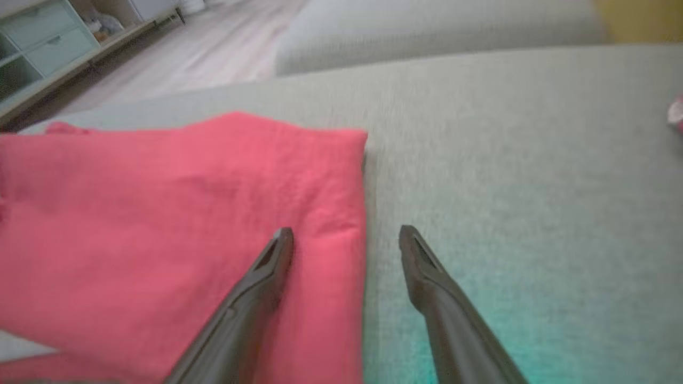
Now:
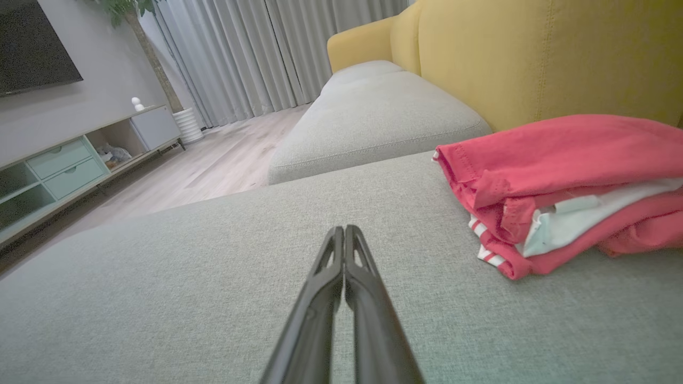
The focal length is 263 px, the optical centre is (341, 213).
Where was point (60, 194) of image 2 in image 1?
[47, 70]
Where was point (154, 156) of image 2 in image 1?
[150, 28]
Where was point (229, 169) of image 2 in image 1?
[234, 52]
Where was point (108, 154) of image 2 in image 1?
[96, 23]
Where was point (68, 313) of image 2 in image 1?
out of view
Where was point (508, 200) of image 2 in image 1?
out of view
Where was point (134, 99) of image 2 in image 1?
out of view
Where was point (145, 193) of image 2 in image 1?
[141, 74]
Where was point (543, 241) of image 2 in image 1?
out of view
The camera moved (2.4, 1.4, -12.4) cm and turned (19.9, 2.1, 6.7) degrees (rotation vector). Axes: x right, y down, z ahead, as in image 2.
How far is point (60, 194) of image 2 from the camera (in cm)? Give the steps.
In image 1: (47, 70)
Lens distortion: too large to triangulate
Estimated depth ≈ 164.7 cm
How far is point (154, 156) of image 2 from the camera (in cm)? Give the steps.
In image 1: (150, 28)
Lens distortion: too large to triangulate
Estimated depth ≈ 289.6 cm
